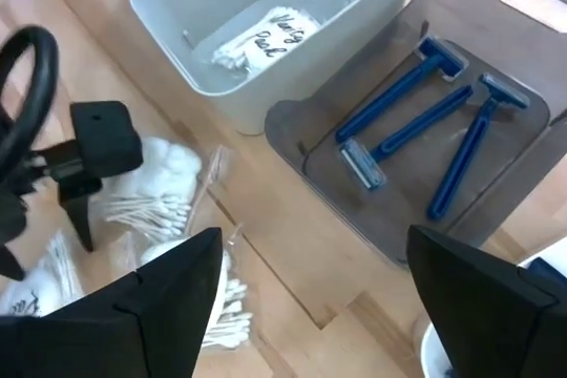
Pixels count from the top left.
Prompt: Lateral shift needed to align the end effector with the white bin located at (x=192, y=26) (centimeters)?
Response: It comes to 10 cm left.

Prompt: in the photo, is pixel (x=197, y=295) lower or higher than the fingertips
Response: In the photo, pixel (x=197, y=295) appears lower than the fingertips.

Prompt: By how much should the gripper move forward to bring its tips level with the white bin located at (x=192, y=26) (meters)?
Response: The white bin located at (x=192, y=26) is 0.26 m ahead.

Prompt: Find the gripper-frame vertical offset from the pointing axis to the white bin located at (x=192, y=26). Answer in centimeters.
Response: In gripper coordinates, the vertical correction needed to align with the white bin located at (x=192, y=26) is 8 cm up.

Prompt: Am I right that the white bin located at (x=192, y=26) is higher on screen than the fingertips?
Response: Yes.

